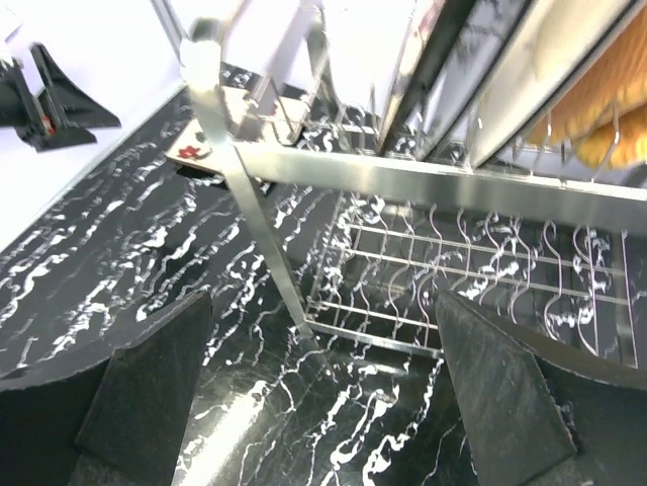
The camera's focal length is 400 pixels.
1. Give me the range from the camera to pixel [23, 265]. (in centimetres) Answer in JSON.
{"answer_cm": 66.2}
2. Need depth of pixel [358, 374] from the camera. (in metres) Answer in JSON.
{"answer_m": 0.515}
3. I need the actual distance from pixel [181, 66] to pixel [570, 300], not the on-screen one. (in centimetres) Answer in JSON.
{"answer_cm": 92.9}
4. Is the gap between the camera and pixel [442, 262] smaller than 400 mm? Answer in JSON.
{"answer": false}
